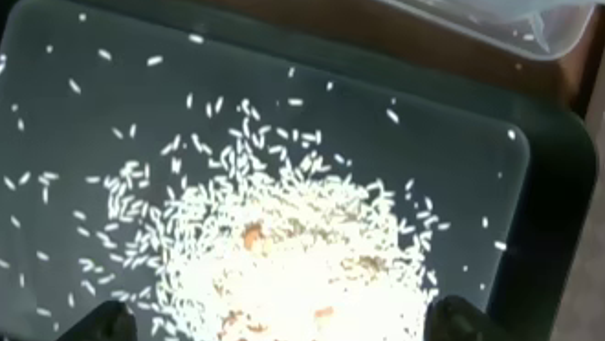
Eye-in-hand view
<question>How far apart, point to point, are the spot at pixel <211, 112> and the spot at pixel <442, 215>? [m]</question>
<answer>Around 0.115 m.</answer>
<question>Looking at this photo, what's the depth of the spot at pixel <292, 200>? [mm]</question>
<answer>Roughly 273 mm from the viewpoint.</answer>
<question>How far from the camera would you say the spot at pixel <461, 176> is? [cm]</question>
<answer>Somewhere near 27.7 cm.</answer>
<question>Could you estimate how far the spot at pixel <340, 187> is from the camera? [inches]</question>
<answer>10.8 in or so.</answer>
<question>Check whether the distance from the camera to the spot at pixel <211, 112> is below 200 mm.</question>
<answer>No</answer>
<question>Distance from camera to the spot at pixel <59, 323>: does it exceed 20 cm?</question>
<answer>Yes</answer>
